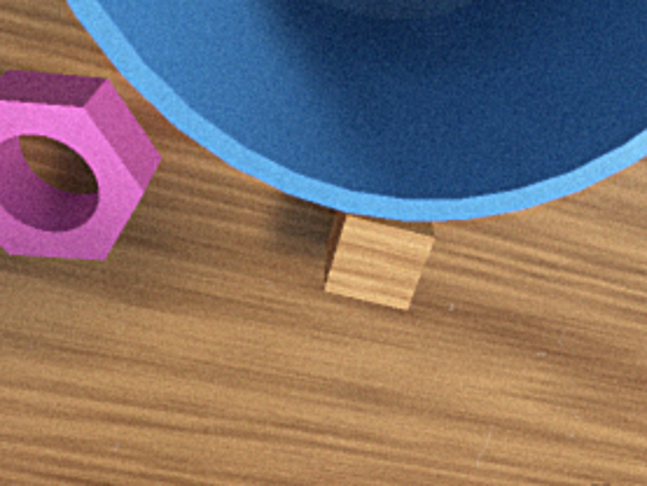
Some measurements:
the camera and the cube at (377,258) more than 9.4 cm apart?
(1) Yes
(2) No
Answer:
1
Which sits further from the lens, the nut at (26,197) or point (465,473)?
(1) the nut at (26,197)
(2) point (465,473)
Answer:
2
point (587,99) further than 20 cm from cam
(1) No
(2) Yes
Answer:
1
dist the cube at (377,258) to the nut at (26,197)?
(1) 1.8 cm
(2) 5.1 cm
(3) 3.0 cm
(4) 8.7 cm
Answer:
4
